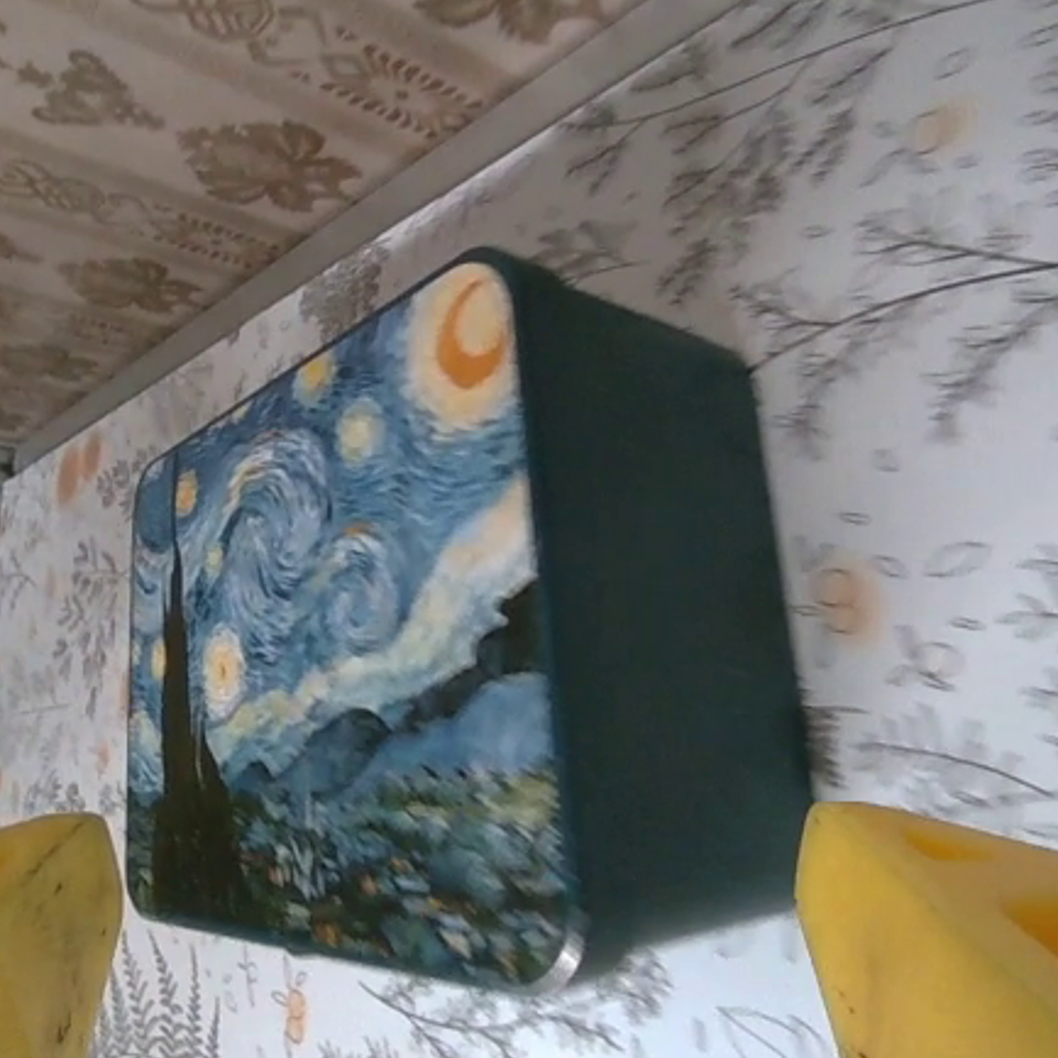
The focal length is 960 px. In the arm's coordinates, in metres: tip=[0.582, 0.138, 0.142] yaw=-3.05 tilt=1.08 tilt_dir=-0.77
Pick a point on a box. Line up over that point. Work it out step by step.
Box: pixel (392, 636)
Where the gripper would land: (990, 806)
Gap right in the image ≈ -0.072 m
Gap up in the image ≈ 0.033 m
Image right, in the arm's axes = (cos(yaw), sin(yaw)) = (cos(-3.05), sin(-3.05)) = (-0.996, -0.091)
Image up, in the arm's axes = (-sin(yaw), cos(yaw)) = (0.091, -0.996)
Move = gap right × image right + gap up × image up = -0.072 × (-0.996, -0.091) + 0.033 × (0.091, -0.996) = (0.075, -0.026) m
Goal = tip + move = (0.582, 0.138) + (0.075, -0.026) = (0.657, 0.112) m
Distance to move = √(0.075² + (-0.026)²) = 0.079 m
Already lined up (within 0.02 m)? 0.079 ≥ 0.02, so no
